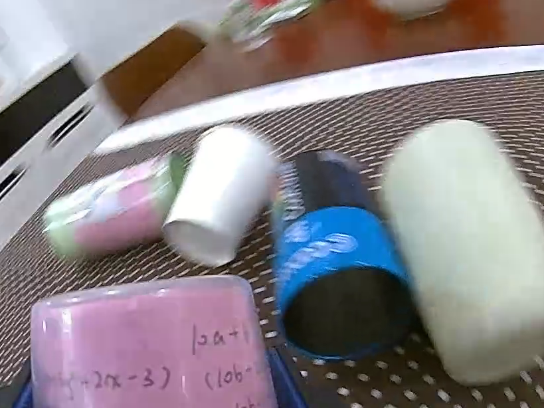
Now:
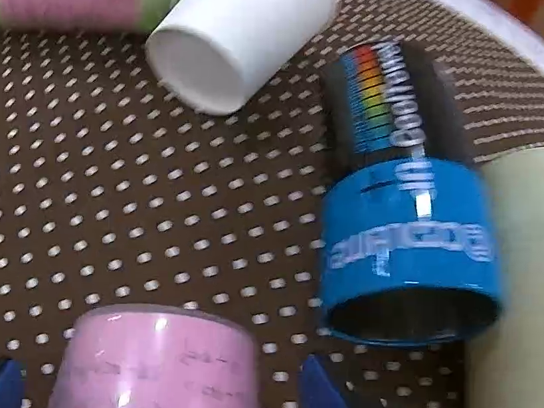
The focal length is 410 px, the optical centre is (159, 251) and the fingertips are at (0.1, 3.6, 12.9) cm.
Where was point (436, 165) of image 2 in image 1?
[311, 216]
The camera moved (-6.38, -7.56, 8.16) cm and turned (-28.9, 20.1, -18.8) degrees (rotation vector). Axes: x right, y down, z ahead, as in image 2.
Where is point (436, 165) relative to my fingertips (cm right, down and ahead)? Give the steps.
In image 1: (311, 216)
Lens distortion: too large to triangulate
Depth ≈ 11.1 cm
Right of the camera ≈ 9.2 cm
Down from the camera ≈ -2.8 cm
Offset = (right, down, depth) − fingertips = (9.2, -2.8, 11.1) − (0.1, 3.6, 12.9) = (9.1, -6.4, -1.8) cm
Is that point where the fingertips would close? no
